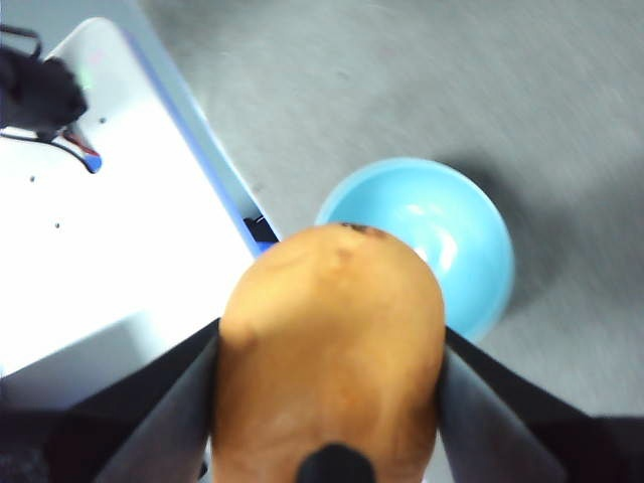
Which lies at the greater depth: the spot at 242,377 or the spot at 67,242? the spot at 67,242
how far between the spot at 212,46 and the spot at 67,242 22.1 cm
How far from the camera would you say the spot at 258,381 is? 8.9 cm
Say the depth of the spot at 471,357. 9.3 cm
